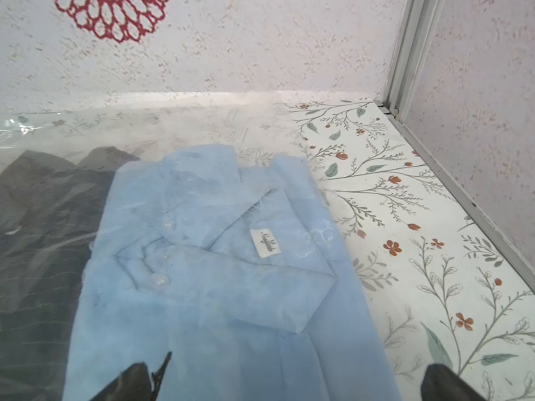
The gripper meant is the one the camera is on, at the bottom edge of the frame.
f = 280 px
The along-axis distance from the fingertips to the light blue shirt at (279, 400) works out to 47 millimetres.
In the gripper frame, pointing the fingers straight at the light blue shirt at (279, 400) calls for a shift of 6 millimetres left and 81 millimetres down.
